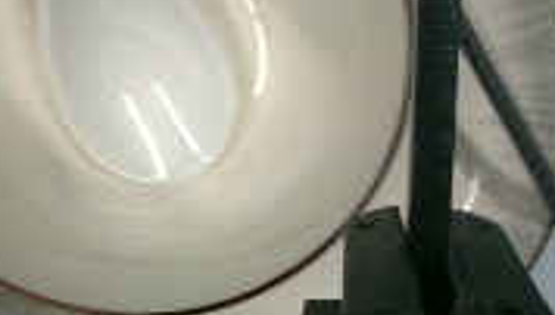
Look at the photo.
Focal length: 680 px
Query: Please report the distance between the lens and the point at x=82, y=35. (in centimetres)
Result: Around 17.2 centimetres.
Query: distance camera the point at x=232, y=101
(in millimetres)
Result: Around 187 millimetres.
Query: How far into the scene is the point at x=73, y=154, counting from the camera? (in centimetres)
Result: Around 18.8 centimetres.
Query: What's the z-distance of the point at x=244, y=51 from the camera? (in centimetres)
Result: Around 18.9 centimetres.
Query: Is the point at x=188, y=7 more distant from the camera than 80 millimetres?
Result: Yes.
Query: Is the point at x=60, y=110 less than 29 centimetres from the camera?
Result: Yes.
